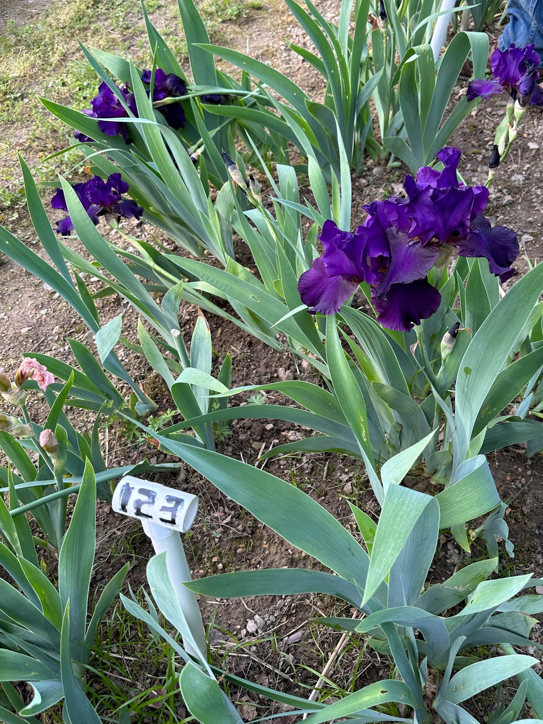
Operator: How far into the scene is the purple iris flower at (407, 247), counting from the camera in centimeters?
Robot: 59.5 cm
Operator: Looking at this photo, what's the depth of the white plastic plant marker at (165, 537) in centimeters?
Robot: 61.5 cm
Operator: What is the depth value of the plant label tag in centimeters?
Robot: 57.9 cm
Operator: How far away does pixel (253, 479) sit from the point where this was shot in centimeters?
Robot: 55.8 cm
